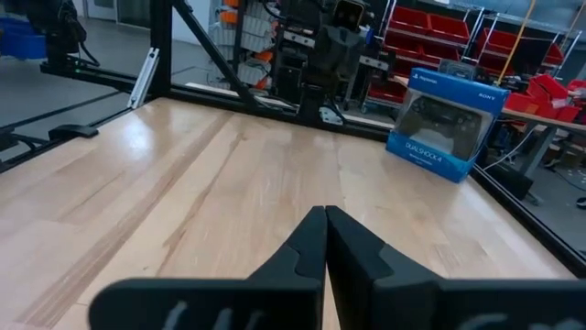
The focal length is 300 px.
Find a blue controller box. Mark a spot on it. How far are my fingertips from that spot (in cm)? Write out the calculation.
Where the fingertips would meet: at (322, 217), depth ≈ 10.9 cm
Blue controller box: at (452, 105), depth ≈ 56.1 cm
Forward = object depth - fingertip depth = 56.1 - 10.9 = 45.2 cm
Right of the fingertips ≈ 29.2 cm
Down from the fingertips ≈ -13.3 cm
Distance = √(forward² + right² + down²) = √(45.2² + 29.2² + (-13.3)²) = 55.4 cm
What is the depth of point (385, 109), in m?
3.676
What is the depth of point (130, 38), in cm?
453.1
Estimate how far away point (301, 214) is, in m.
0.384
